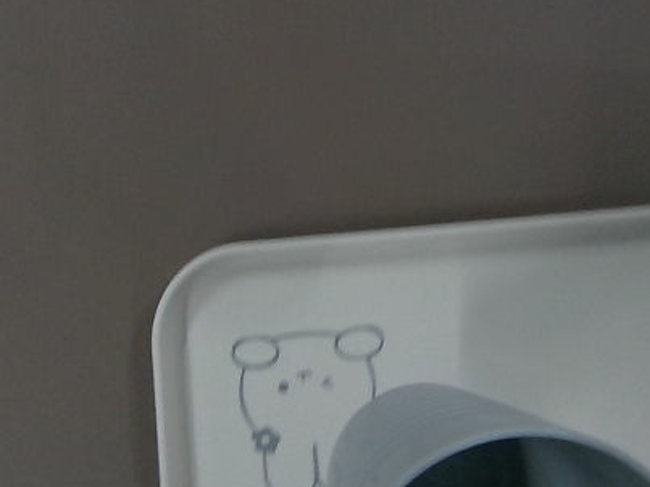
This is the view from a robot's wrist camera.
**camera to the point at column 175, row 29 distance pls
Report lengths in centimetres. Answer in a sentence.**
The camera sees the point at column 175, row 29 at a depth of 32.1 cm.

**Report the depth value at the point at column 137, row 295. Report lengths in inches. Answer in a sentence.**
The estimated depth of the point at column 137, row 295 from the camera is 12.2 in.

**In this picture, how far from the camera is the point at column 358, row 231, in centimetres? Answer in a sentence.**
Looking through the camera, the point at column 358, row 231 is about 32.2 cm away.

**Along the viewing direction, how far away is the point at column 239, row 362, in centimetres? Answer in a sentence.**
The distance between the lens and the point at column 239, row 362 is 30.5 cm.

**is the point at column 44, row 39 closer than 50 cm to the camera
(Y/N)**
Y

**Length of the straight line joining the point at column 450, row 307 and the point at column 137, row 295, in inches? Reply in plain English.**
Straight-line distance, the point at column 450, row 307 to the point at column 137, row 295: 5.1 in.

